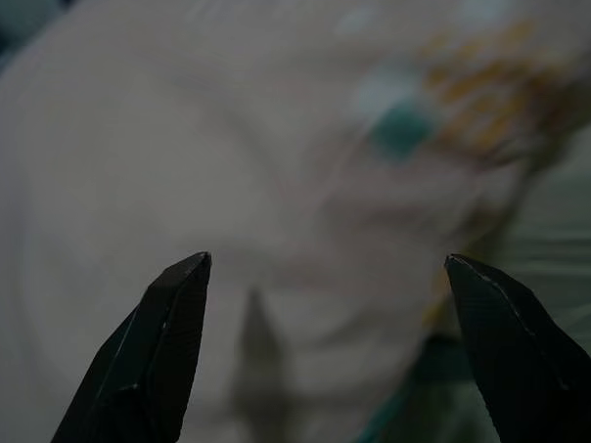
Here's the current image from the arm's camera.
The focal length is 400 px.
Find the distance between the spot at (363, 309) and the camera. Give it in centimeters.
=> 14 centimeters.
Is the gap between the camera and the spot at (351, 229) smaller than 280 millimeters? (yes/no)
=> Yes.
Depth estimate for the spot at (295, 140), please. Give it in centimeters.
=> 14 centimeters.
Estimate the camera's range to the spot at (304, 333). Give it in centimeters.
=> 14 centimeters.
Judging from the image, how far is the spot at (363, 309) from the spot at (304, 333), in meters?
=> 0.02 meters.
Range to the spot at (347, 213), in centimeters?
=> 14 centimeters.
